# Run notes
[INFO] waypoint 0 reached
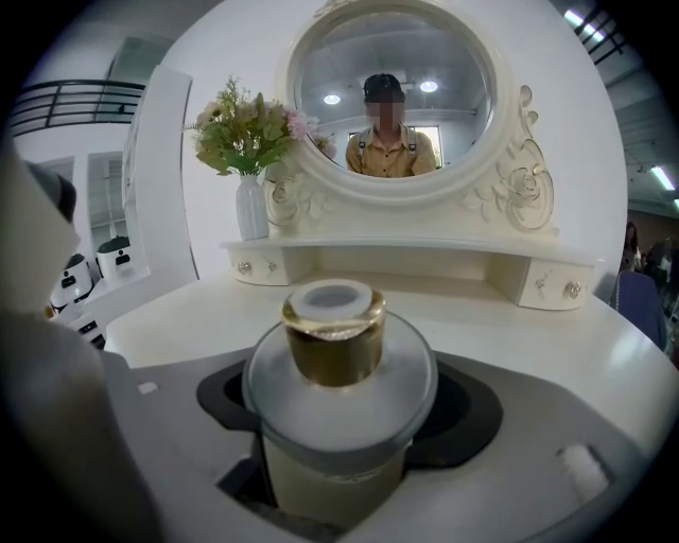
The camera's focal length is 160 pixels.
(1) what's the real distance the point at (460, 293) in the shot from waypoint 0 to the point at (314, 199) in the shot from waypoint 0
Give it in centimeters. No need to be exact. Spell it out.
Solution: Thirty-three centimetres.
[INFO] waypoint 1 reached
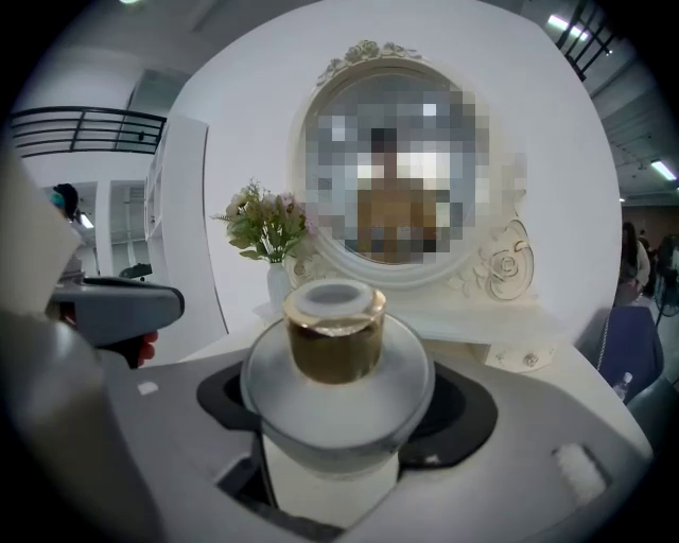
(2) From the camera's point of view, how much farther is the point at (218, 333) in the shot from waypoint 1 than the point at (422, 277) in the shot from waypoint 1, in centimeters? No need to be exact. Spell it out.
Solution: Fifty centimetres.
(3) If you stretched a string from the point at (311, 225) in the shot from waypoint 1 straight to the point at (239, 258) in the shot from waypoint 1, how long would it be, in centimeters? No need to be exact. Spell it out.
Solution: Forty-nine centimetres.
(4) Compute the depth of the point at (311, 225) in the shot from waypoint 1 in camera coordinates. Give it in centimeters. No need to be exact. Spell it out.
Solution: Thirty-five centimetres.
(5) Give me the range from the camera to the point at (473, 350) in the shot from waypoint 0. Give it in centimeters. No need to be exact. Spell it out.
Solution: Twelve centimetres.
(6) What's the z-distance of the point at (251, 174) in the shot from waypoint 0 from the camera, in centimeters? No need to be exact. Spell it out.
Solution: Twenty-six centimetres.
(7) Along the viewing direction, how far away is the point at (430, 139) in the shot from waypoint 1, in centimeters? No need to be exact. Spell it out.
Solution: Twenty-eight centimetres.
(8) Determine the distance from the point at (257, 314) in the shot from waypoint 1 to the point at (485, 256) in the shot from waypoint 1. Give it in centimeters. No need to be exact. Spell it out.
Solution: Fifty-six centimetres.
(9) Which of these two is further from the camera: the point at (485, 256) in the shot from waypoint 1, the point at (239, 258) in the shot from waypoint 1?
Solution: The point at (239, 258) in the shot from waypoint 1.
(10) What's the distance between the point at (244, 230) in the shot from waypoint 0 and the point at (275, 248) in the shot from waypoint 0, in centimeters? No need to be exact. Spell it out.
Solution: Nine centimetres.
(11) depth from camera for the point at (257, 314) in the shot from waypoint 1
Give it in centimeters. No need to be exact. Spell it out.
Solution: Thirty-nine centimetres.
